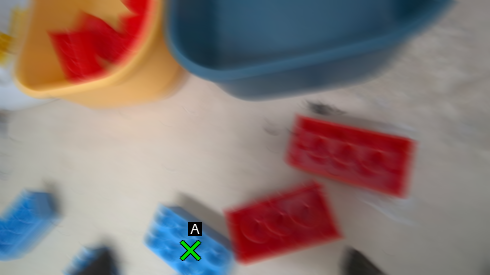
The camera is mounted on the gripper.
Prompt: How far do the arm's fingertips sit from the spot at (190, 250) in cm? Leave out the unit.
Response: 8.3

